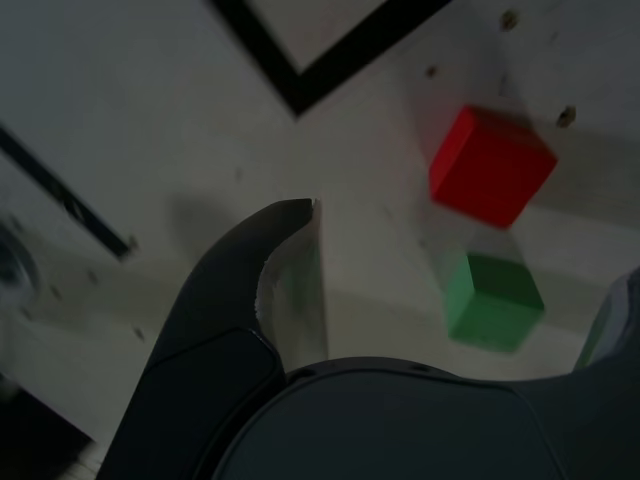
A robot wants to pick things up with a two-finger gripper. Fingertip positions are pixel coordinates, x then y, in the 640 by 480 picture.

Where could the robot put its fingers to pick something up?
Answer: [[427, 260], [555, 303]]

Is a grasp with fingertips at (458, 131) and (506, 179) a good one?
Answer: No

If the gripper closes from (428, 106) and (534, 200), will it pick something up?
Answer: Yes

